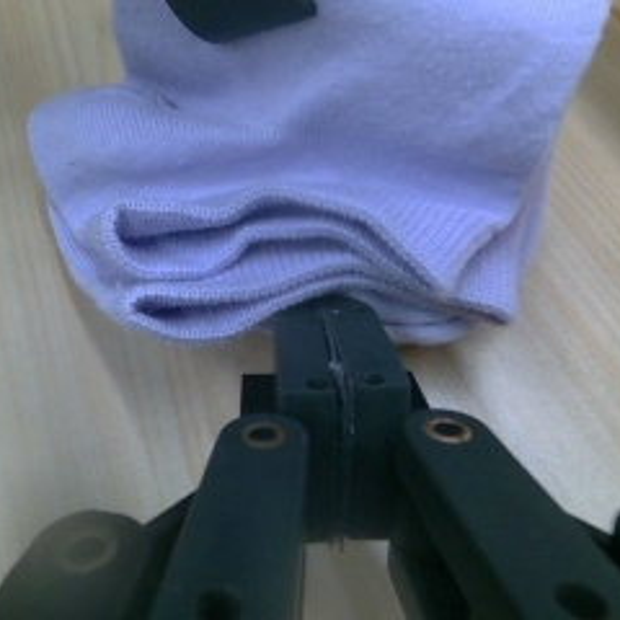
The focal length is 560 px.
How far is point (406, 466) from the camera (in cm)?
6.7
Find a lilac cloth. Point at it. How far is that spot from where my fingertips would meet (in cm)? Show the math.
Where the fingertips would meet: at (314, 342), depth ≈ 11.2 cm
Lilac cloth: at (306, 161), depth ≈ 9.8 cm
Forward = object depth - fingertip depth = 9.8 - 11.2 = -1.4 cm
Right of the fingertips ≈ -0.3 cm
Down from the fingertips ≈ -3.2 cm
Distance = √(forward² + right² + down²) = √((-1.4)² + (-0.3)² + (-3.2)²) = 3.5 cm
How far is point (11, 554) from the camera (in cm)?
10.8
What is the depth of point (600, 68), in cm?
14.5
